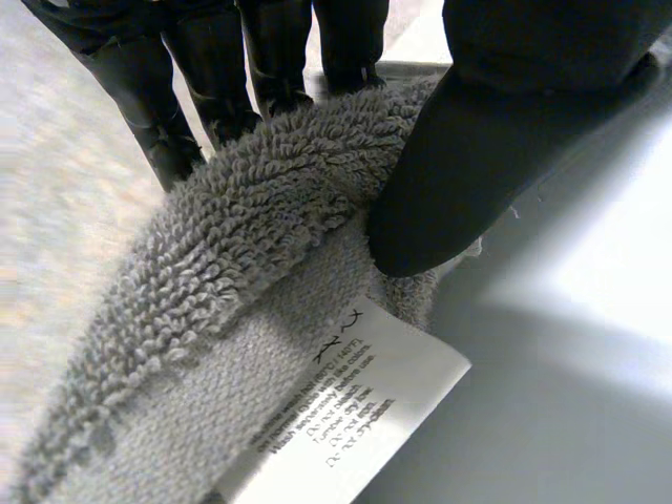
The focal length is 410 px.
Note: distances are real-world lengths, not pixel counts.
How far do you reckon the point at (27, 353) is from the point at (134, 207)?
225 mm.
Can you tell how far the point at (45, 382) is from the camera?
525 mm.
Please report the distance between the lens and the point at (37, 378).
521 mm.
